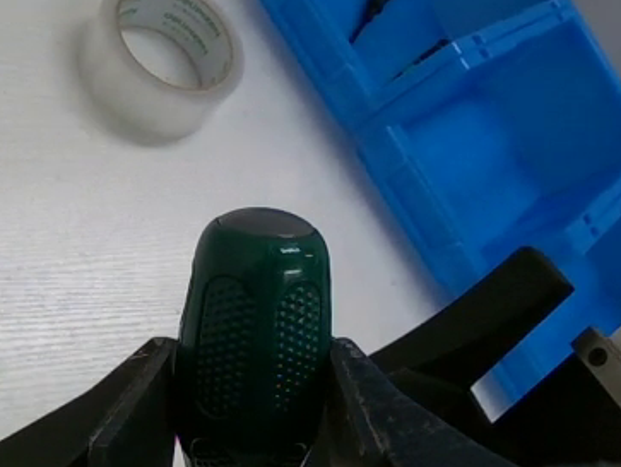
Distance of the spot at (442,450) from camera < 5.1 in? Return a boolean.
true
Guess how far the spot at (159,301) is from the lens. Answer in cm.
39.6 cm
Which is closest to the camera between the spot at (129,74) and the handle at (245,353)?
the handle at (245,353)
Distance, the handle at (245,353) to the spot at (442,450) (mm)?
49 mm
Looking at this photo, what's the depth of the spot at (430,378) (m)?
0.210 m
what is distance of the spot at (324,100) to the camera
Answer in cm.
53.3 cm
